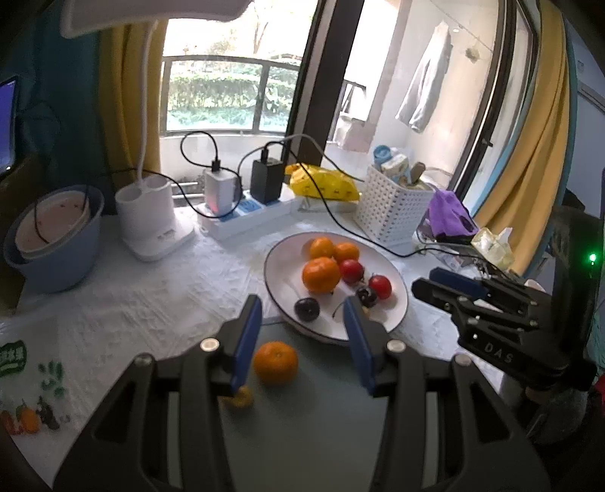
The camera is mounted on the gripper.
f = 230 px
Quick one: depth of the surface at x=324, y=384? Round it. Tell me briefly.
Close to 19 cm.
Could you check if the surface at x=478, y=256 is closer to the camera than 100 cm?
yep
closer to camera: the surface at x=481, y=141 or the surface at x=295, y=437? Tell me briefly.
Looks like the surface at x=295, y=437.
